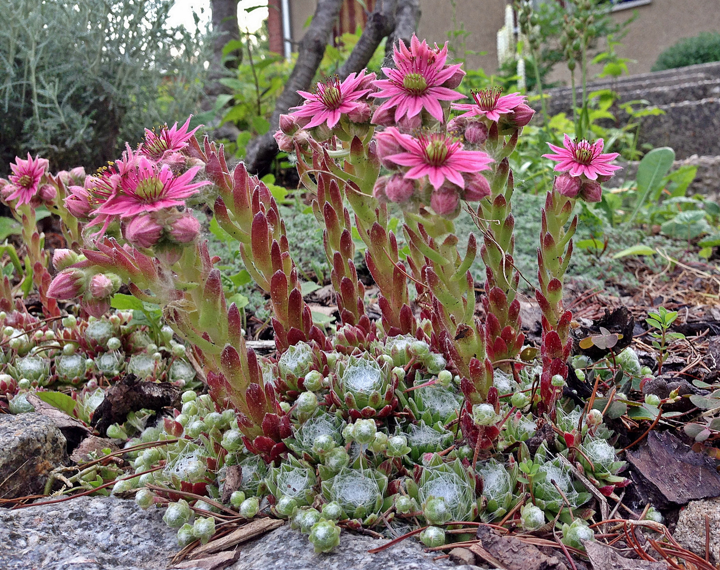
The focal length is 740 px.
The depth of the wood chip located at 238,536 is 20.4 centimeters.
Between the pink flower located at 437,158 and the succulent rosette located at 364,388, the more distant from the lens is the succulent rosette.
Looking at the broad green leaf located at 652,174 and the point at 78,354, the one further back is the broad green leaf located at 652,174.
For the point at 538,398 versus the point at 151,18, the deeper object is the point at 151,18.
In this image, the depth of the point at 549,287 is roughly 23.5 centimeters.
The distance from the wood chip located at 238,536 to the pink flower located at 437,158 is 11.6 centimeters.
